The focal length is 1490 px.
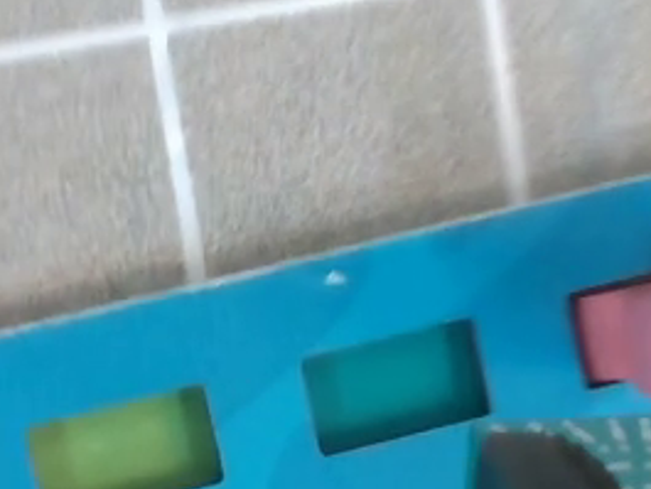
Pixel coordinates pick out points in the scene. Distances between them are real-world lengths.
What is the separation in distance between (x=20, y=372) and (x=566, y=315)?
2.99 inches

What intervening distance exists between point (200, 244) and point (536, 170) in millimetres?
50

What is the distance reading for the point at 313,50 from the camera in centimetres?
21.6

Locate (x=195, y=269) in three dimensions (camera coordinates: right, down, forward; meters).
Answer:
(-0.018, 0.004, 0.212)

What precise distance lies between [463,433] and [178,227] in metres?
0.05

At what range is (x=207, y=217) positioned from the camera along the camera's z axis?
21.3cm

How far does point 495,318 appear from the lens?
0.693ft

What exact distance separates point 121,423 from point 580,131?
0.08 m

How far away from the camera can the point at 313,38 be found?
21.6 cm

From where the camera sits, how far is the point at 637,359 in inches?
8.09

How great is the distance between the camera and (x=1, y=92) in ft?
0.68

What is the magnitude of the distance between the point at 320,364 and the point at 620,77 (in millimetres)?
62

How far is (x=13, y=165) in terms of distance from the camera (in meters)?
0.21

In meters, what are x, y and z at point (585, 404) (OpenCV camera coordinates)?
(0.036, 0.022, 0.215)

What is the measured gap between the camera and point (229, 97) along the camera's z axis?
0.701 ft

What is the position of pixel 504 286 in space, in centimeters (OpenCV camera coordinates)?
(2.5, 0.6, 21.1)

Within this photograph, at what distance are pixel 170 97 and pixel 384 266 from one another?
0.128 feet

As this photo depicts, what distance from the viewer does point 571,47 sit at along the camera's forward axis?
0.22 m
